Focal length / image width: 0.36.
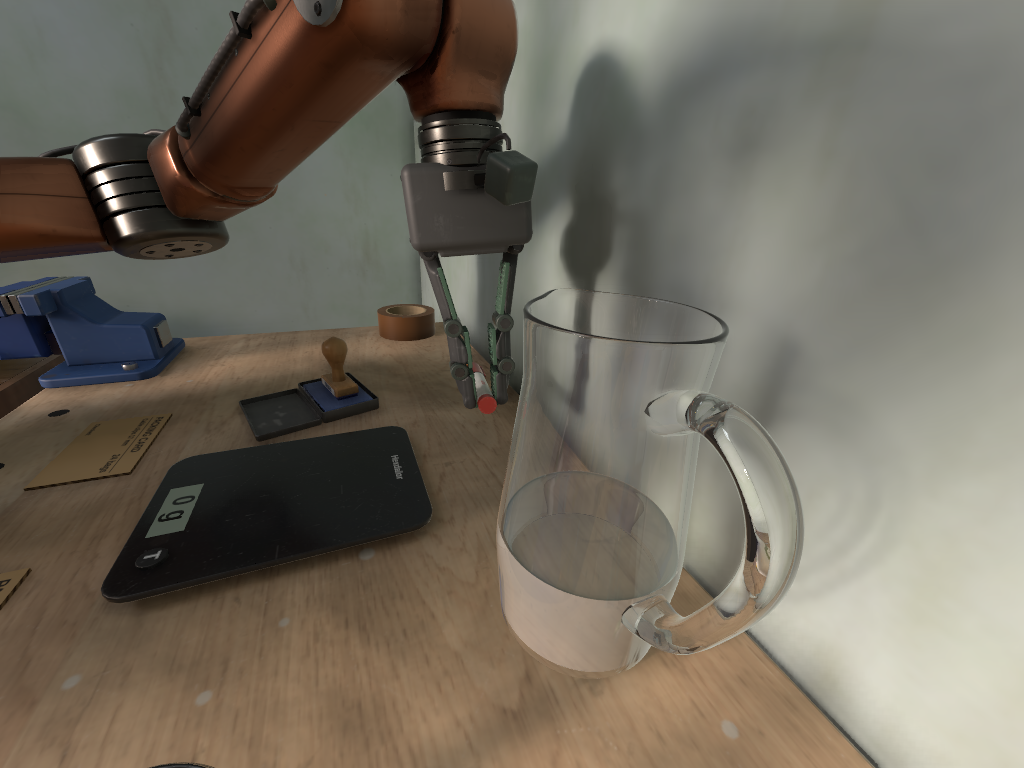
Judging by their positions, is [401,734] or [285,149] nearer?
[401,734]

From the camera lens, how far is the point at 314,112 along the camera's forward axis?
0.276 m

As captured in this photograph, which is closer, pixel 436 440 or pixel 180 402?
pixel 436 440

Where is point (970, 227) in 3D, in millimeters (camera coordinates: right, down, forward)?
(180, -61, 158)

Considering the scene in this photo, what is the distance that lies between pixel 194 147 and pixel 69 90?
0.898m

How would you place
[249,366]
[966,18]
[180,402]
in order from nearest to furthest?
1. [966,18]
2. [180,402]
3. [249,366]

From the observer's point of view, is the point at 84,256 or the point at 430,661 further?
the point at 84,256

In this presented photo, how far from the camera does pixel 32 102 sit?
80.4cm

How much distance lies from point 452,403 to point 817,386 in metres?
0.427

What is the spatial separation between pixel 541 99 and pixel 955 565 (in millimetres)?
505

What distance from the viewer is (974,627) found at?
0.170 meters

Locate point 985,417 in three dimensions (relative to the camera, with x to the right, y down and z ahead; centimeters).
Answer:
(18.9, 1.3, 16.0)

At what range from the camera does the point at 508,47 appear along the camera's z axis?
0.279m

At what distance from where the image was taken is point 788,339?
0.748ft

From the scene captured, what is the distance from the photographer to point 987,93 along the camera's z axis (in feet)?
0.491

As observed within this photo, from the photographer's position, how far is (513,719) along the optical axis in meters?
0.221

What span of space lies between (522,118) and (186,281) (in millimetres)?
982

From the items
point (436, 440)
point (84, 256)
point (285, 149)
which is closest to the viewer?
point (285, 149)

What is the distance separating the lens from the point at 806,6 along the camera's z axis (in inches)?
7.89

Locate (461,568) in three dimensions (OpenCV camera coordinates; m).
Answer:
(-0.039, 0.142, 0.310)

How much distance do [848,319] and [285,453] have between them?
1.505ft

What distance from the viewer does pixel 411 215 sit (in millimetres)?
291

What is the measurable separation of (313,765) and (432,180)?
0.347 meters
